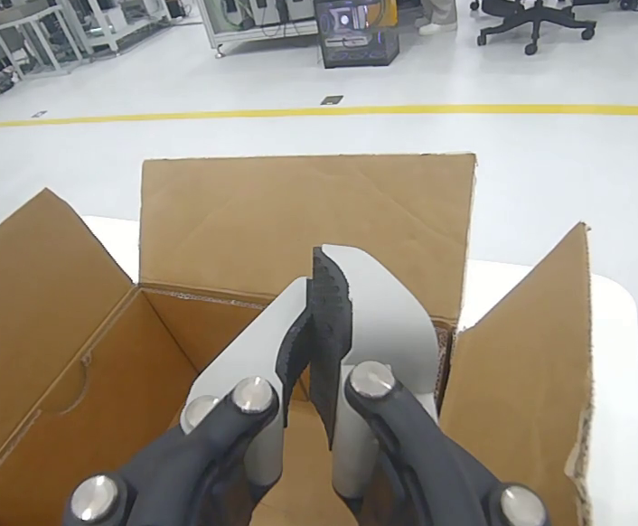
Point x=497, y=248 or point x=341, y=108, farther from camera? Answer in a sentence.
Point x=341, y=108 is deeper.
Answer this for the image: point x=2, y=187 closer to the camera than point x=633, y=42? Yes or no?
No.
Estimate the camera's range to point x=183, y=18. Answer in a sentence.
Its depth is about 4.97m.
